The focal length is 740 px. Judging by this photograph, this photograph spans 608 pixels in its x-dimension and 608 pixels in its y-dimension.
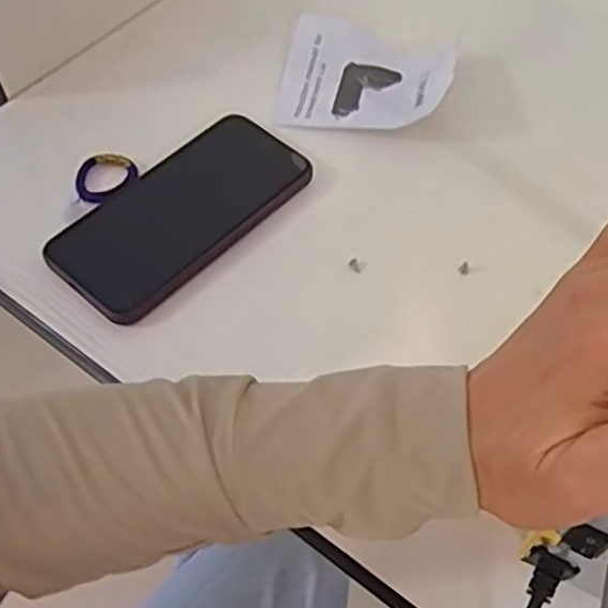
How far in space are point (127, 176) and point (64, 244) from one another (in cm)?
6.7

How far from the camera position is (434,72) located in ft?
1.724

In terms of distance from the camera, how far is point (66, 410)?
0.278 meters

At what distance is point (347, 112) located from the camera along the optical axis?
1.736 ft

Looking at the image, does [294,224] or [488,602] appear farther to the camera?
[294,224]

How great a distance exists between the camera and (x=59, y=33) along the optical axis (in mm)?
545

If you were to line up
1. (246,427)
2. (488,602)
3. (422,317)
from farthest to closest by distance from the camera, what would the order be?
(422,317) → (488,602) → (246,427)

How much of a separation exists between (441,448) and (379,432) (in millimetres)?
23

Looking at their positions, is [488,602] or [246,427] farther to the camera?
[488,602]

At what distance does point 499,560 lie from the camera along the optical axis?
347mm

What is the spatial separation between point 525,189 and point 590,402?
28.7cm

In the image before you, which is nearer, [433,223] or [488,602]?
[488,602]

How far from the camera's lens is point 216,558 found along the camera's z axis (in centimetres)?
58.5

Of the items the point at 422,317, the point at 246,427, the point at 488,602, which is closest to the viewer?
the point at 246,427

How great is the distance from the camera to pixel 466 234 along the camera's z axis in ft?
1.504

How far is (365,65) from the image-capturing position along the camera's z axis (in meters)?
0.541

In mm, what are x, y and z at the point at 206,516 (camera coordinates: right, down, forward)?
(-36, 79, 269)

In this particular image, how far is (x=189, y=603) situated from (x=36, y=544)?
32.8 centimetres

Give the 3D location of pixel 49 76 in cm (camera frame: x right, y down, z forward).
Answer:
(-18.2, -16.1, 55.6)

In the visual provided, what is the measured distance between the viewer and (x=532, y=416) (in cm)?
22.5

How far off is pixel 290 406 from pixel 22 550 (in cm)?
11.1

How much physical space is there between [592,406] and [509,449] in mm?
30

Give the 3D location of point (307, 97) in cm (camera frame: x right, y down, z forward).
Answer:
(0.4, -14.3, 53.3)
